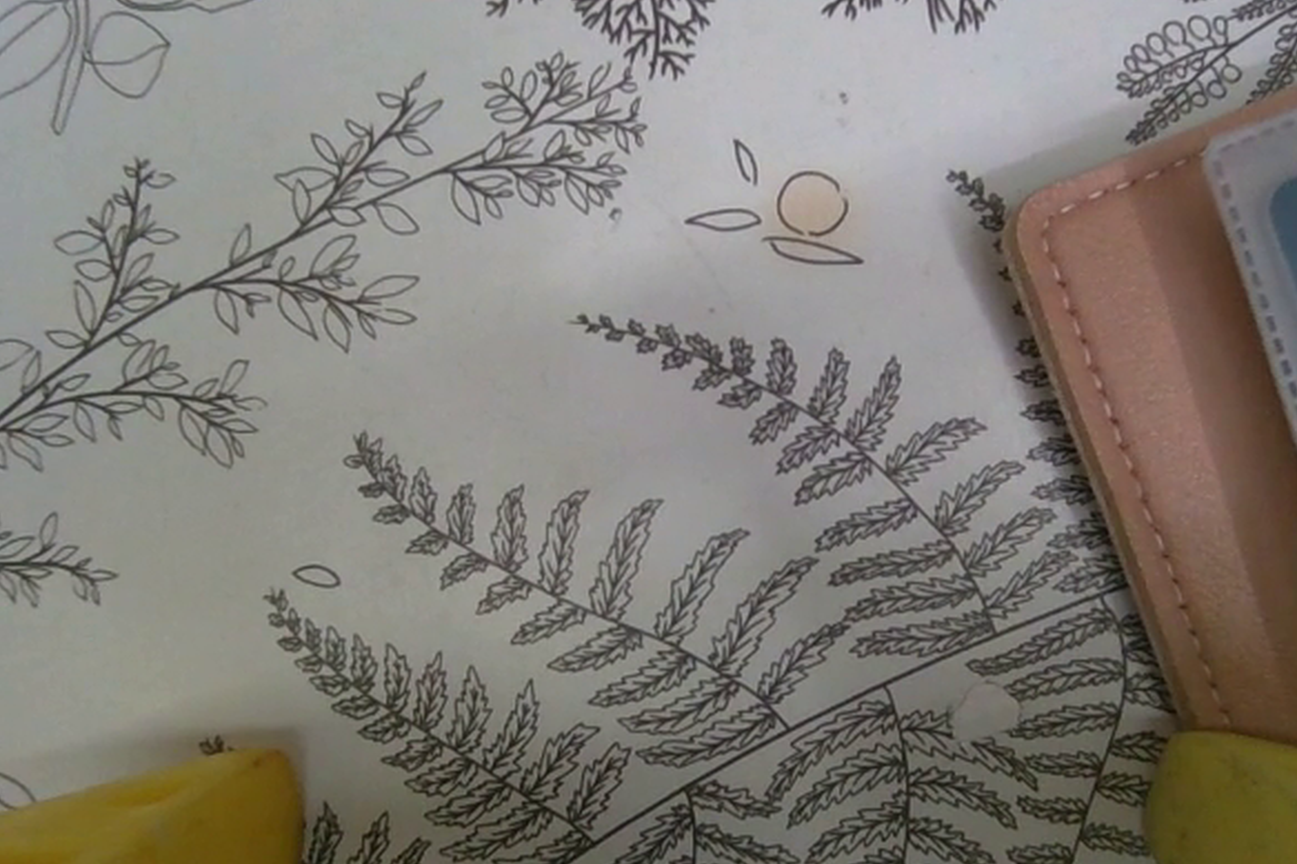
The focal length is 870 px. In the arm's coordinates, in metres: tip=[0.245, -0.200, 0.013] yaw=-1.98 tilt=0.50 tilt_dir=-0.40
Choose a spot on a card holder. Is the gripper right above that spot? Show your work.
Card holder: pixel (1151, 443)
Where the gripper would land: (730, 780)
Error right in the image ≈ 0.043 m
Error up in the image ≈ 0.036 m
Image right, in the arm's axes = (cos(yaw), sin(yaw)) = (cos(-1.98), sin(-1.98)) = (-0.398, -0.917)
Image up, in the arm's axes = (-sin(yaw), cos(yaw)) = (0.917, -0.398)
Move = error right × image right + error up × image up = 0.043 × (-0.398, -0.917) + 0.036 × (0.917, -0.398) = (0.016, -0.054) m
New position = tip + move = (0.245, -0.200) + (0.016, -0.054) = (0.261, -0.254) m
Length of the move = √(0.016² + (-0.054)²) = 0.056 m
Lined up (within 0.02 m)? 0.056 ≥ 0.02, so no
